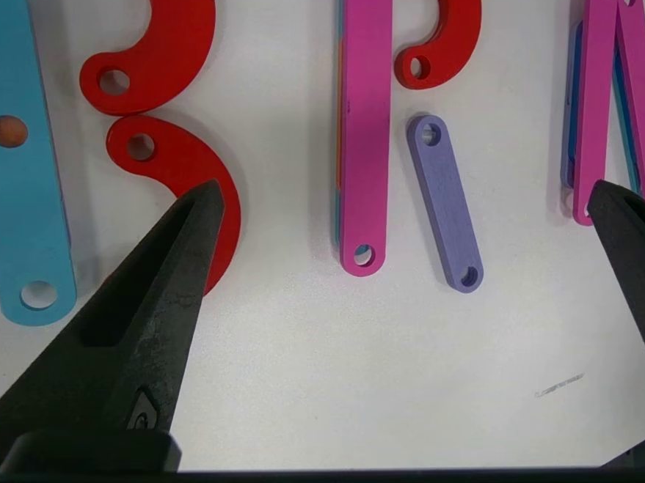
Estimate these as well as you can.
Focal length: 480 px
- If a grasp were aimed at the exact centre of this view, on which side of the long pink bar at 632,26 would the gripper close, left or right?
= left
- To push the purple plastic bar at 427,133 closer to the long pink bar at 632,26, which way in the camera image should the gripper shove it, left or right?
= right
